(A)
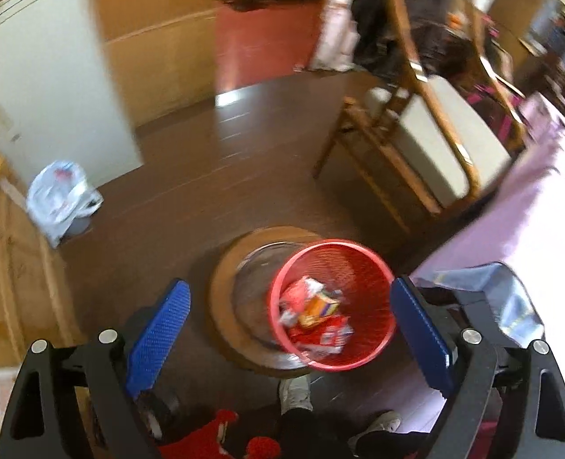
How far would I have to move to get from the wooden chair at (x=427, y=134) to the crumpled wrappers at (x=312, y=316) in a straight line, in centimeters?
59.3
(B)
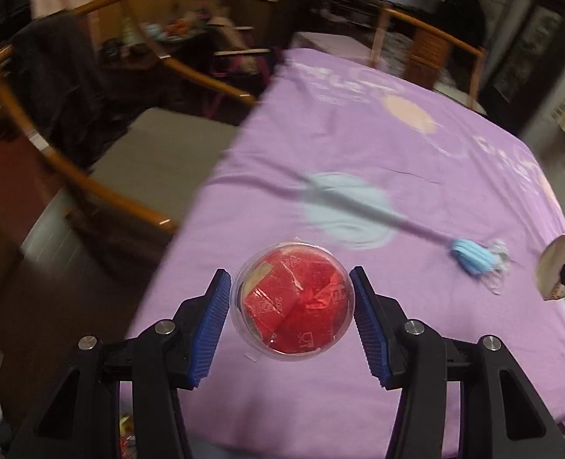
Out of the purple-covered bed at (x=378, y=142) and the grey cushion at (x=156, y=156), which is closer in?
purple-covered bed
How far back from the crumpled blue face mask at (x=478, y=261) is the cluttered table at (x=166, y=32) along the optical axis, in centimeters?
116.4
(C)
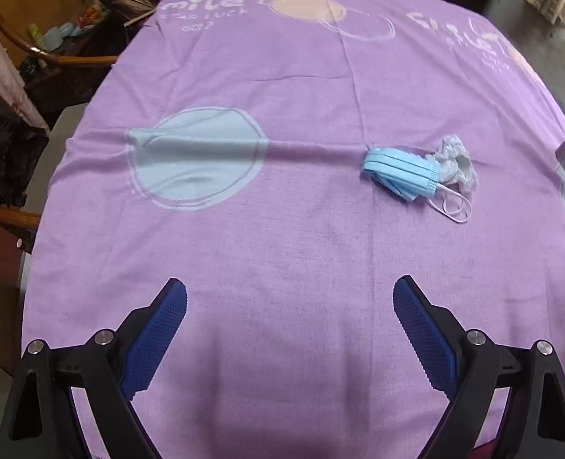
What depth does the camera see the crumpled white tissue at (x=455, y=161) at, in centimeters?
24.2
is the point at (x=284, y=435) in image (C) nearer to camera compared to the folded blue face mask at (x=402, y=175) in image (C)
yep
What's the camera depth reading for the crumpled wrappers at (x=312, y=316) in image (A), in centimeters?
45.8
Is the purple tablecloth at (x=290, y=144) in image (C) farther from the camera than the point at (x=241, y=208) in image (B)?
nope
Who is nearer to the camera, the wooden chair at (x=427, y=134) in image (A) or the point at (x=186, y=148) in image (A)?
wooden chair at (x=427, y=134) in image (A)
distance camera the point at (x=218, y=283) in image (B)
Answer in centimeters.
10.7
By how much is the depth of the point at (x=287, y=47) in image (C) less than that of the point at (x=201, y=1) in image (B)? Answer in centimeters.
90.9
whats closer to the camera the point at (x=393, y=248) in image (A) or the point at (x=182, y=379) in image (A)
point at (x=182, y=379) in image (A)
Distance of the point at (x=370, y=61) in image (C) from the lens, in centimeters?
33.5
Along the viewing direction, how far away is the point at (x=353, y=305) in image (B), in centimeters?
10.8
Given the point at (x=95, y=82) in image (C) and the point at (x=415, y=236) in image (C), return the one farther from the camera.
point at (x=95, y=82) in image (C)
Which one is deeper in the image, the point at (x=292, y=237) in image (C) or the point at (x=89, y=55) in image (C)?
point at (x=89, y=55) in image (C)
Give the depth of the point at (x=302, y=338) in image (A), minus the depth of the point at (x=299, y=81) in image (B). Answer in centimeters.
-12.2
